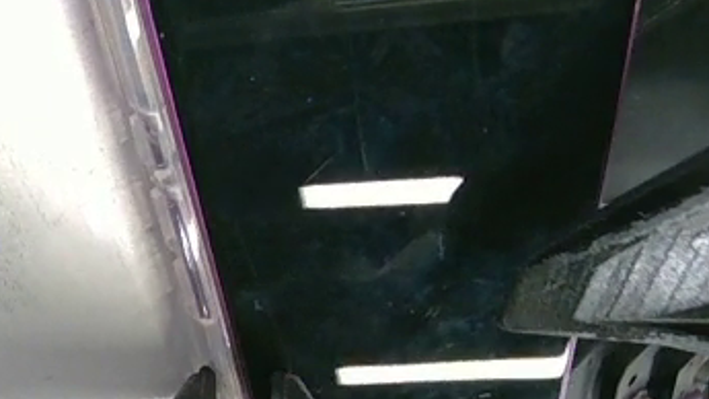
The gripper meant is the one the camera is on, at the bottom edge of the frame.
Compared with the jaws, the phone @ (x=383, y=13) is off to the right.
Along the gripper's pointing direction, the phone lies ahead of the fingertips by 0.8 inches.
